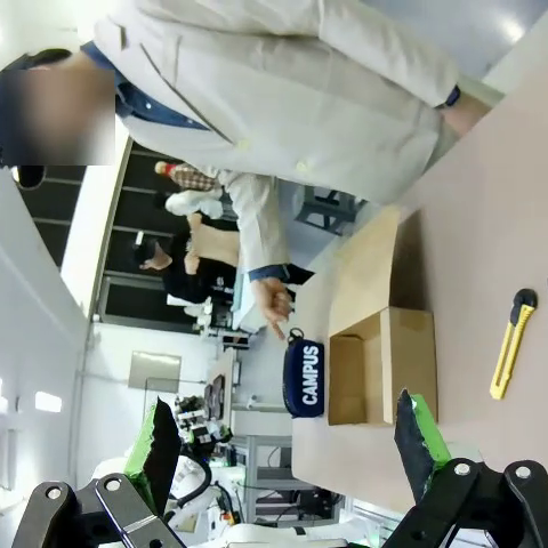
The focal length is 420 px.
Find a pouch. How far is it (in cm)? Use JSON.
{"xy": [306, 379], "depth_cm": 105.2}
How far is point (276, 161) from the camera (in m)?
0.792
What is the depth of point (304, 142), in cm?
73.6
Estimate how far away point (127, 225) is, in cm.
641.0
